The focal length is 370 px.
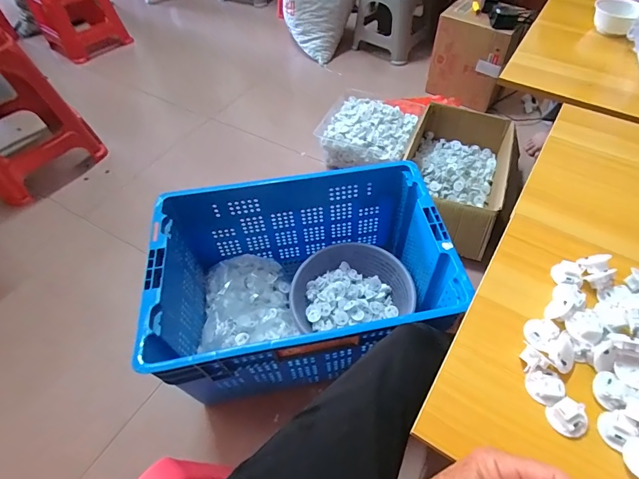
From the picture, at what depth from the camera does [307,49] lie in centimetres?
173.8

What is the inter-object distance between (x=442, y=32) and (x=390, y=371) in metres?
1.331

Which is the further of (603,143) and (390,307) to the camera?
(390,307)

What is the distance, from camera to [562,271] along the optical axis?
0.387 metres

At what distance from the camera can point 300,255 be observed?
1060 mm

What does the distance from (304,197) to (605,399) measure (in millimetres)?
697

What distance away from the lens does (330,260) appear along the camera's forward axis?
3.283ft

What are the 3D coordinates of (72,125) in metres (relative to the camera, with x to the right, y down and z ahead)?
(-0.747, -0.347, 1.205)

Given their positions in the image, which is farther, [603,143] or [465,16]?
[465,16]

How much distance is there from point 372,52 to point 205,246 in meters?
1.315

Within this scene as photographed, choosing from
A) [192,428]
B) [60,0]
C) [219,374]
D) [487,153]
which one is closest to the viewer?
[219,374]

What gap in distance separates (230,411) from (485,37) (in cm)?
143.4

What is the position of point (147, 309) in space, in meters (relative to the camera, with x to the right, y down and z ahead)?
(-0.293, 0.120, 0.670)

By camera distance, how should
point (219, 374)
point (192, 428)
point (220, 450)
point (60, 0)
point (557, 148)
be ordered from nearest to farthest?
point (557, 148), point (219, 374), point (220, 450), point (192, 428), point (60, 0)

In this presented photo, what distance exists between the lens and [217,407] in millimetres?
848

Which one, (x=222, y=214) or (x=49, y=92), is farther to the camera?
(x=49, y=92)

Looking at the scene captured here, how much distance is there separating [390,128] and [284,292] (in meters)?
0.647

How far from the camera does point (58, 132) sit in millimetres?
1214

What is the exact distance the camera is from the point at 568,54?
34.25 inches

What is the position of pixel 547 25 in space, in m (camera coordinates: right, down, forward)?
(0.577, -0.539, 0.892)

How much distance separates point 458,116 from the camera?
1.241m

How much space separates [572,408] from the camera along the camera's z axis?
11.92 inches

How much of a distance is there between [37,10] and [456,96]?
172.9 cm
